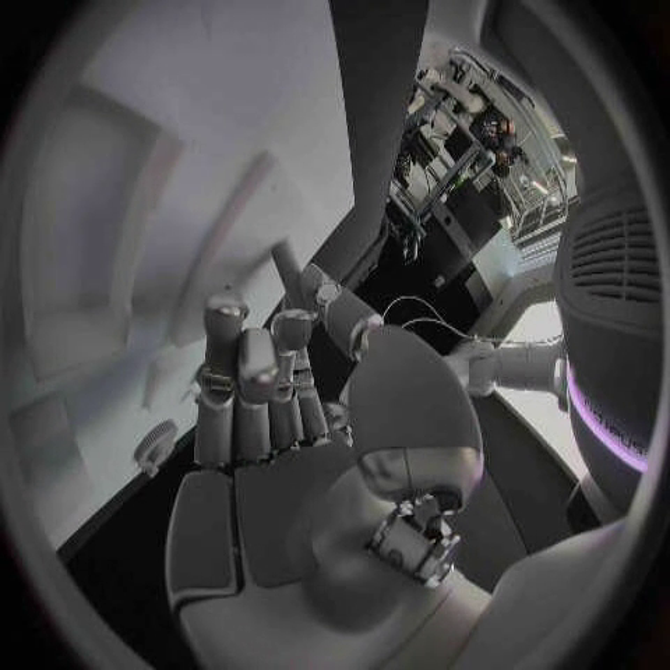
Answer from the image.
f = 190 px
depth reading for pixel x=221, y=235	8 centimetres
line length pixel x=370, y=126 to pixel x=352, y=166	4 centimetres
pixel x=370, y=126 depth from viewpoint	12 centimetres
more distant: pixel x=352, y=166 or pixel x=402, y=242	pixel x=402, y=242
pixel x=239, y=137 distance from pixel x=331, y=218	15 centimetres
